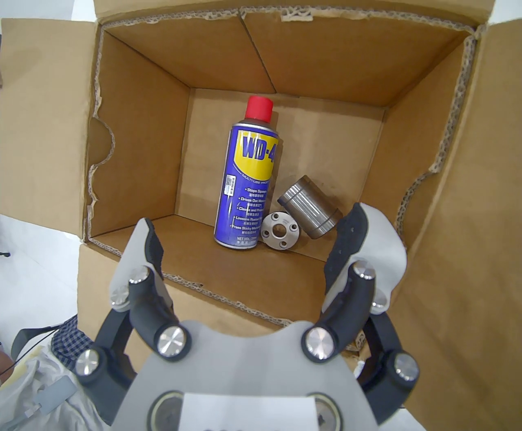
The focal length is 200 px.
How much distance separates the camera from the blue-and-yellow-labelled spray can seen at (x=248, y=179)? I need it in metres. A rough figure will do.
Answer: 0.24 metres
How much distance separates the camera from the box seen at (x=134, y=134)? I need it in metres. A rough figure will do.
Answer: 0.24 metres
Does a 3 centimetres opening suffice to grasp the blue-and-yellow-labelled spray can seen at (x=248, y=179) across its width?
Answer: no
